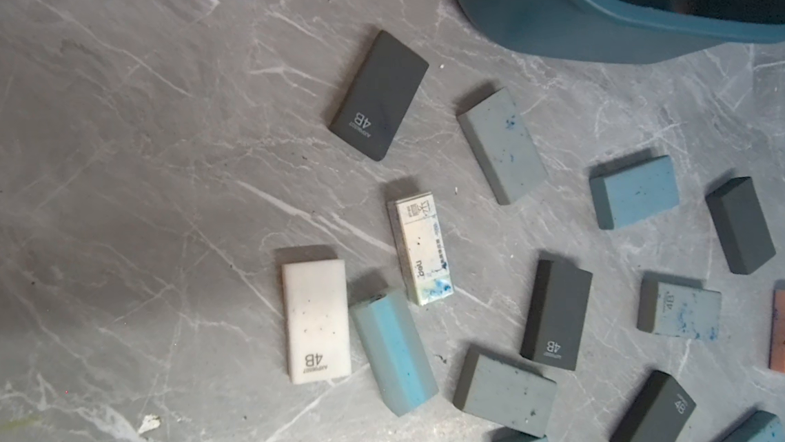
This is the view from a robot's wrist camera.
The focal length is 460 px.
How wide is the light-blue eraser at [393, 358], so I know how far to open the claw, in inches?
0.9 in.
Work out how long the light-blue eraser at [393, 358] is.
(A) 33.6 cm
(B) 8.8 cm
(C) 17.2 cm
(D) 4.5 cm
(D) 4.5 cm
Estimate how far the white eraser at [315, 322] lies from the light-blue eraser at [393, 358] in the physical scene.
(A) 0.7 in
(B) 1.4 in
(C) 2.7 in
(B) 1.4 in
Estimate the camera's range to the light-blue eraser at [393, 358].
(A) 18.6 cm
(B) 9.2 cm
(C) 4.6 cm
(A) 18.6 cm
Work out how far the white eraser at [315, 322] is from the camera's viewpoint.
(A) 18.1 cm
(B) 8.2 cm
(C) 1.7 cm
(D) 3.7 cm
(A) 18.1 cm
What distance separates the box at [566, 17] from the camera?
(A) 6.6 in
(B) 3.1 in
(A) 6.6 in
